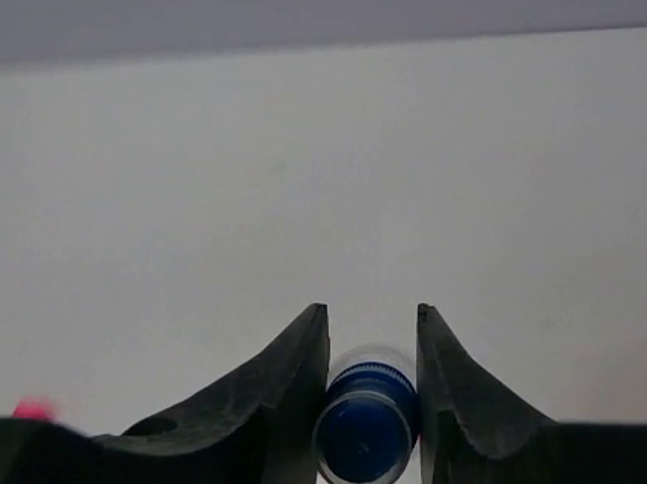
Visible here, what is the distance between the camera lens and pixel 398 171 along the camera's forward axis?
20.67 inches

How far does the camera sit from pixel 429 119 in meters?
0.543

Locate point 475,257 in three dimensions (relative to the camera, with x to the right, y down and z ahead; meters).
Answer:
(0.124, 0.012, 0.472)

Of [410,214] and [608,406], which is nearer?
[608,406]

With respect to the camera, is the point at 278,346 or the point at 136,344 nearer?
the point at 278,346

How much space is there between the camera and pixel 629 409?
39.4 cm

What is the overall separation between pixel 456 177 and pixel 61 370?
36.9cm

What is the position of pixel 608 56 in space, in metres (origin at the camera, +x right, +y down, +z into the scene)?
(0.268, -0.176, 0.529)

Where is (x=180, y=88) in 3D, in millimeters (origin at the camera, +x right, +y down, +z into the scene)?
(-146, -158, 629)

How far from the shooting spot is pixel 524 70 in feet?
1.784

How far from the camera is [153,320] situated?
51.5cm

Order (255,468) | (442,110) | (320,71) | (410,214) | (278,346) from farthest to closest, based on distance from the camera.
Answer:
(320,71) > (442,110) > (410,214) > (278,346) > (255,468)

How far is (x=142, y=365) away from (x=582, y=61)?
476 millimetres

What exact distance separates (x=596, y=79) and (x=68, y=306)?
1.690 ft

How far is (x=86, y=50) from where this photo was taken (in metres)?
0.656

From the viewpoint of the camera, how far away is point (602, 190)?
1.548ft

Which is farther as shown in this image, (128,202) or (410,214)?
(128,202)

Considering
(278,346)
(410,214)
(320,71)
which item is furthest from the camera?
(320,71)

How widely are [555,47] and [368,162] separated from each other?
0.216 m

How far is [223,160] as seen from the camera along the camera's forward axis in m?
0.574

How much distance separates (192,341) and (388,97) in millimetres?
285

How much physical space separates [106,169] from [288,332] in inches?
20.79

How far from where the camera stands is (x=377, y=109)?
561 mm
